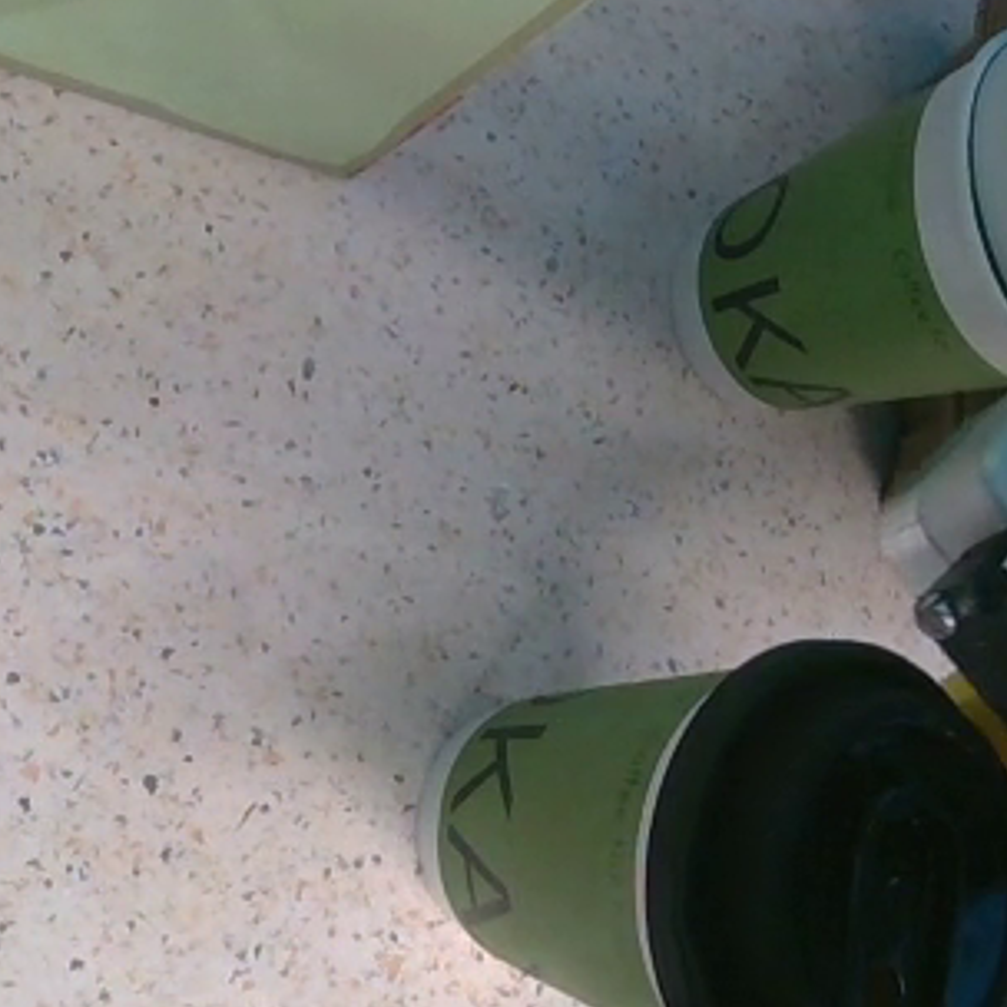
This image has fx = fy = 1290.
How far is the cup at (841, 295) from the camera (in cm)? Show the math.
True size ≈ 6.8 cm
Endpoints: (785, 174), (889, 400)
Size in the image = √((889 - 785)² + (400 - 174)²) = 249 px
Depth = focal length · true size / size in the image = 1290 · 6.8 / 249 = 35.2 cm
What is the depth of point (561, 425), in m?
0.36
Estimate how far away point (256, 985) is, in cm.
29.1
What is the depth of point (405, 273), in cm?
33.8
